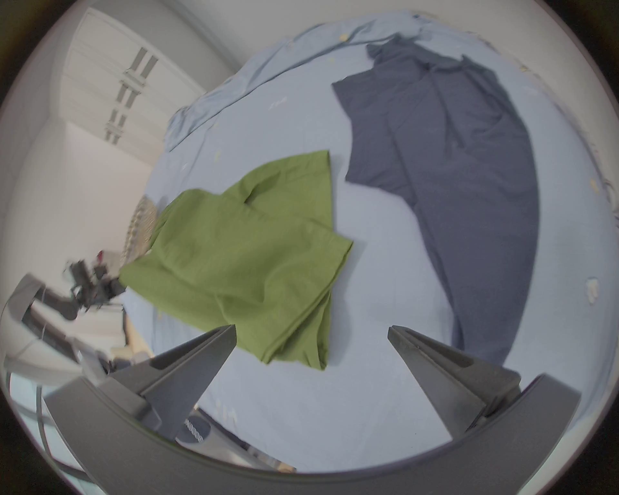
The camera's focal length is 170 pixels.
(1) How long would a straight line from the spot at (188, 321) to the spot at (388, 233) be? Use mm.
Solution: 287 mm
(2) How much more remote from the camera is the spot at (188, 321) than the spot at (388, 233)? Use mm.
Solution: 43 mm
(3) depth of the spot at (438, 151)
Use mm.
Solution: 139 mm
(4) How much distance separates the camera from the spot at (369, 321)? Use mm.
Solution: 142 mm
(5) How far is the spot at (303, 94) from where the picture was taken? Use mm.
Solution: 292 mm
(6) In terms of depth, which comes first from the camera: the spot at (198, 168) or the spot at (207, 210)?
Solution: The spot at (207, 210)
